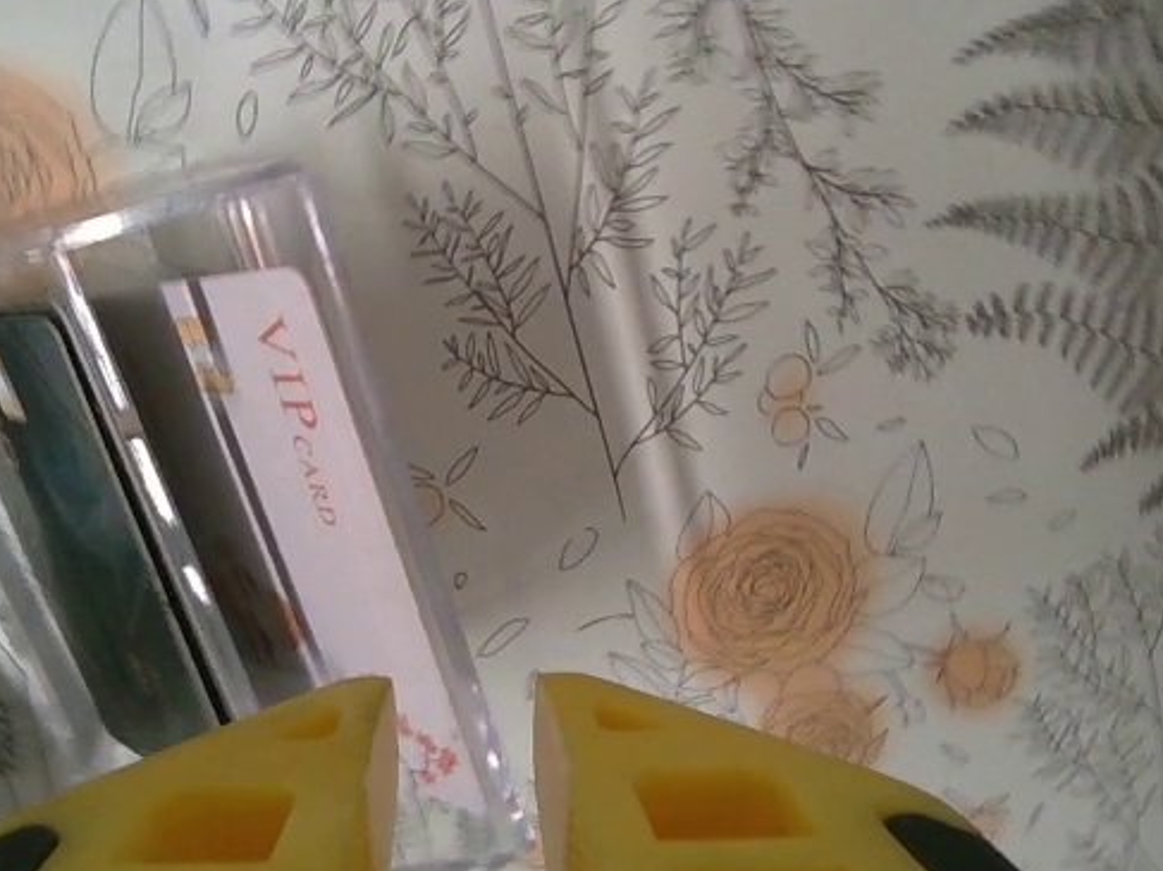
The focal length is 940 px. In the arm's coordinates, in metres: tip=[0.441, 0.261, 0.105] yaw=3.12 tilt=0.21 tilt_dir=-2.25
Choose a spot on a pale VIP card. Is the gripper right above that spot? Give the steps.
Pale VIP card: pixel (287, 404)
Going straight down, the gripper lands at: (399, 427)
Gap right in the image ≈ -0.017 m
Gap up in the image ≈ 0.021 m
Image right, in the arm's axes = (cos(yaw), sin(yaw)) = (cos(3.12), sin(3.12)) = (-1.000, 0.022)
Image up, in the arm's axes = (-sin(yaw), cos(yaw)) = (-0.022, -1.000)
Move = gap right × image right + gap up × image up = -0.017 × (-1.000, 0.022) + 0.021 × (-0.022, -1.000) = (0.017, -0.021) m
Target = tip + move = (0.441, 0.261) + (0.017, -0.021) = (0.458, 0.240) m
Length of the move = √(0.017² + (-0.021)²) = 0.027 m
Lined up (within 0.02 m)? 0.027 ≥ 0.02, so no
